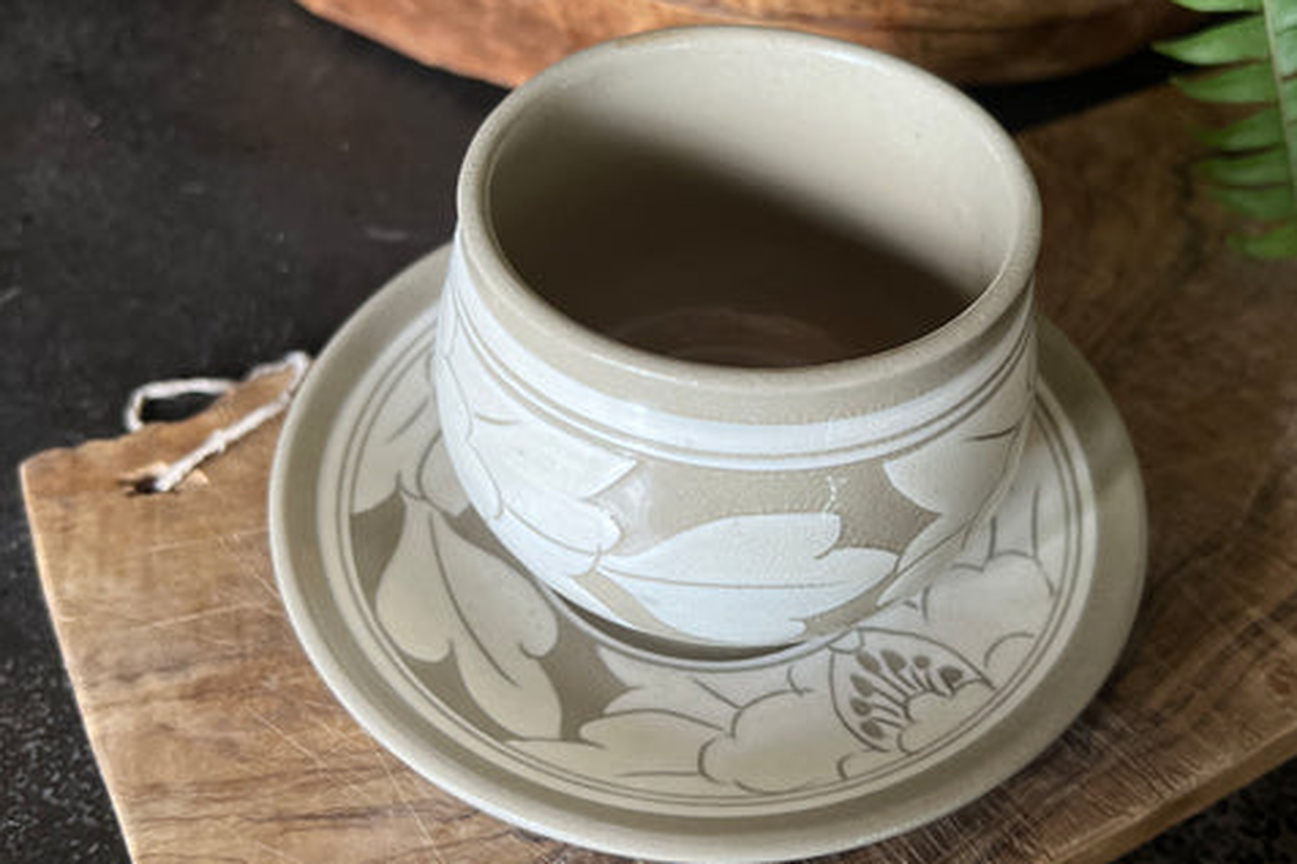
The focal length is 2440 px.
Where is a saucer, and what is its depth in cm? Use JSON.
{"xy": [688, 718], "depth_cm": 39.5}
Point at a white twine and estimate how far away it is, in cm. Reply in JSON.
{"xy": [219, 432], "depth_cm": 45.6}
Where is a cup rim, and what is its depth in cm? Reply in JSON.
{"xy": [734, 377], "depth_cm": 34.9}
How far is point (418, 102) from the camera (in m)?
0.587
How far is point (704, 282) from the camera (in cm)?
45.4
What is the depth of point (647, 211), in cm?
43.2
